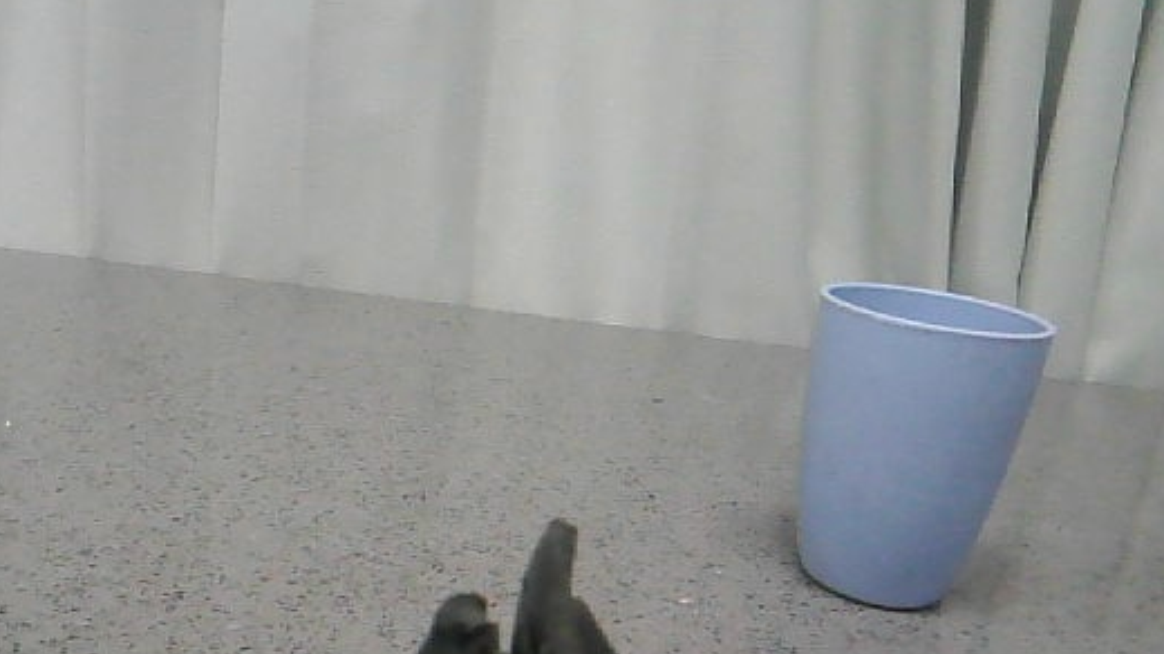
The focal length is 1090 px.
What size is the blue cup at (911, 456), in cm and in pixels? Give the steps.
True size ≈ 12.2 cm
Edge pixels: (884, 608), (942, 291)
Size in pixels = √((942 - 884)² + (608 - 291)²) = 322 px
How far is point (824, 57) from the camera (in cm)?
73.6
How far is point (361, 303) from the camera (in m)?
0.76
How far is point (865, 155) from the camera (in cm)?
75.5
